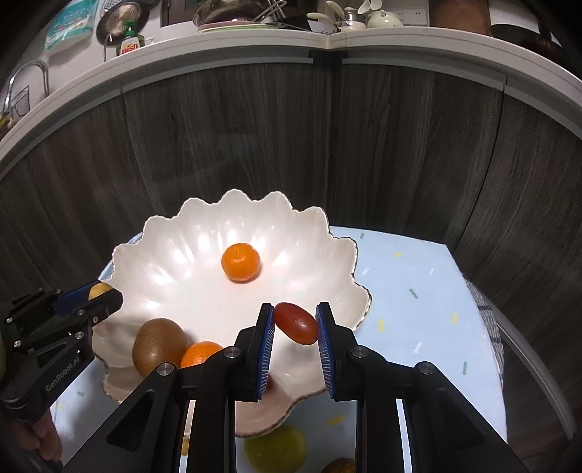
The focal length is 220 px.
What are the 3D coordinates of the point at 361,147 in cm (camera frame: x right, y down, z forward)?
(14.4, -22.1, 43.0)

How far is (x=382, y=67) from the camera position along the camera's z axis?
0.279 metres

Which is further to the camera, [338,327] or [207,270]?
[207,270]

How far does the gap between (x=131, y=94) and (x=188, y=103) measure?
0.382ft

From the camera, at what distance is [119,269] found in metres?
0.208

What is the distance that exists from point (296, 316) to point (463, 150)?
0.330m

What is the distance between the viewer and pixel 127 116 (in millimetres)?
262

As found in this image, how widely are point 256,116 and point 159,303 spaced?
1.271 feet

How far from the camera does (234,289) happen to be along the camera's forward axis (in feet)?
0.829

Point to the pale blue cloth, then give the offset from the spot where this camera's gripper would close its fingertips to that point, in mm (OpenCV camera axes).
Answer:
(418, 291), offset (153, 14, 114)

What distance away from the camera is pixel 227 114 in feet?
1.201

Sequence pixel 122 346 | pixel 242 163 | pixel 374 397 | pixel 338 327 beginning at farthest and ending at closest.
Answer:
pixel 242 163, pixel 122 346, pixel 338 327, pixel 374 397

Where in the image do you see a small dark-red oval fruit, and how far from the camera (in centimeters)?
[295,324], 11.0 centimeters

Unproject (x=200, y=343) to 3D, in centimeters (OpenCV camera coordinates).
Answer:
(-7.6, 7.5, 15.9)

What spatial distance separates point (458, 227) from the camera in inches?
11.62

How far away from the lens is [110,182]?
31.3cm

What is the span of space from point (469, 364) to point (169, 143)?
0.564m

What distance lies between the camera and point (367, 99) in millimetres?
350

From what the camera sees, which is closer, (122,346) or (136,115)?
(122,346)
